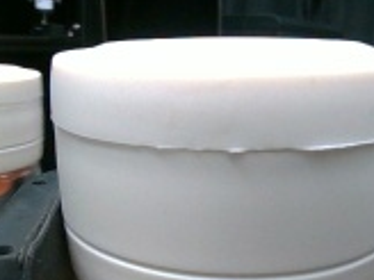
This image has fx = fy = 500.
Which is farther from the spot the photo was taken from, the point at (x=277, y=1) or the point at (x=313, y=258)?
The point at (x=277, y=1), by depth.

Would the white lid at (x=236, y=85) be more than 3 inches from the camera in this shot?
No.

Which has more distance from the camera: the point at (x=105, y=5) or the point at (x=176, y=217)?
The point at (x=105, y=5), I'd say.

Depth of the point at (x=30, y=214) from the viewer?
Its depth is about 3 inches.

